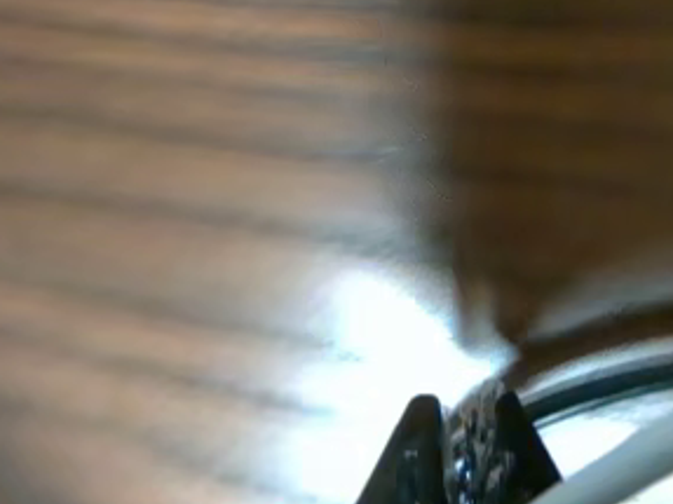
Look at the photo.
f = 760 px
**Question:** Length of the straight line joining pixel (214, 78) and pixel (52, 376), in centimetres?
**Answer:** The distance is about 6.1 cm.

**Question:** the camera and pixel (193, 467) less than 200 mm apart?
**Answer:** yep

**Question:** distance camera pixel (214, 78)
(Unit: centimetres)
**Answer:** 10.8 cm or so.

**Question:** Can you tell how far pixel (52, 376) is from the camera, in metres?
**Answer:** 0.137 m or so.

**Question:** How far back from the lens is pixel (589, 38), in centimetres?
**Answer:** I'd estimate 9.0 cm.

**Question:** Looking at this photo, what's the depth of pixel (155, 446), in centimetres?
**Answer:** The depth is 13.6 cm.

